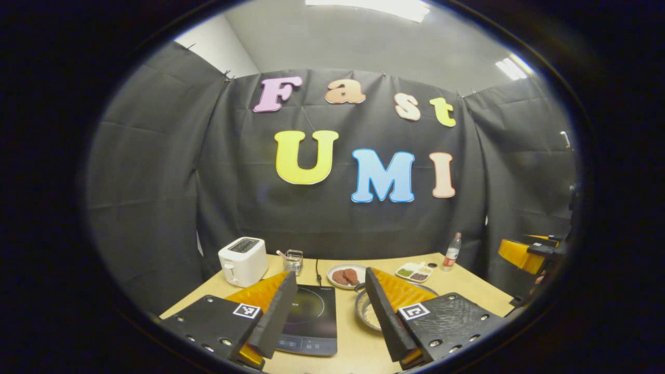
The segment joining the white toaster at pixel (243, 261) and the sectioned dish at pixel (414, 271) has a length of 29.4 in.
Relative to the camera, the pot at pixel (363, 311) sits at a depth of 15.5 in.
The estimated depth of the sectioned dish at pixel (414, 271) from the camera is 25.2 in.
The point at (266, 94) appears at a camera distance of 33.6 in.
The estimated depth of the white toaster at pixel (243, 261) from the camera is 18.9 in.
